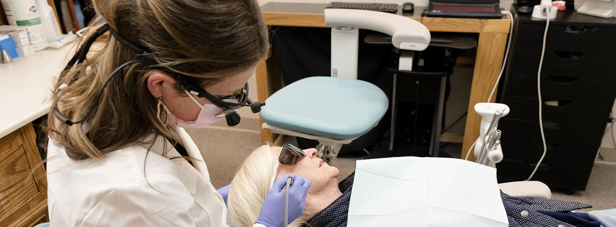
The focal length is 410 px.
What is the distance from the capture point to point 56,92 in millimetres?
744

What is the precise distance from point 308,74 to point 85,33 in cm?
161

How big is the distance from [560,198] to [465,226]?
1255mm

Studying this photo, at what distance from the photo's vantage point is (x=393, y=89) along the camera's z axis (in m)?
2.15

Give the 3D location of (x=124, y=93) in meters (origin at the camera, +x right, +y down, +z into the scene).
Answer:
(-0.31, -0.03, 0.69)

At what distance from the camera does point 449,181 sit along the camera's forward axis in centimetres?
116

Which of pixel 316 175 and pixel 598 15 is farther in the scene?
pixel 598 15

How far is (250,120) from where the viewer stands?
9.18 ft

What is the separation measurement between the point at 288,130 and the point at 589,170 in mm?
1503

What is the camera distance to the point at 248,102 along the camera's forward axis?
85 centimetres

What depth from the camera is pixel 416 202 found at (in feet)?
3.72

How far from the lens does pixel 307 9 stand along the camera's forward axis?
2.08 m

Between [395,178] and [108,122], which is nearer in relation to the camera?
[108,122]

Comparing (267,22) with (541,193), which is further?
(267,22)

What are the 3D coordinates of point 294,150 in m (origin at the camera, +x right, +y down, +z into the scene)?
(-0.04, 0.11, 1.20)

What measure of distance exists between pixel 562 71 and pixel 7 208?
7.01 ft

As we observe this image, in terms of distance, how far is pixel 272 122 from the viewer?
4.69 ft

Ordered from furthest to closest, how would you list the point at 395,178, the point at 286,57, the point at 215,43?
the point at 286,57
the point at 395,178
the point at 215,43

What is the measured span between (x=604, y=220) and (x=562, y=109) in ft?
2.49

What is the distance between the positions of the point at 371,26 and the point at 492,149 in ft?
1.88

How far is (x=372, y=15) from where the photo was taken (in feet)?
4.68

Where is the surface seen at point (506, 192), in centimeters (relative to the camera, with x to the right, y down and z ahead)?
(68, 27, 139)

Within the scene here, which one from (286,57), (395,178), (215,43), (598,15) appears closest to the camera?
(215,43)
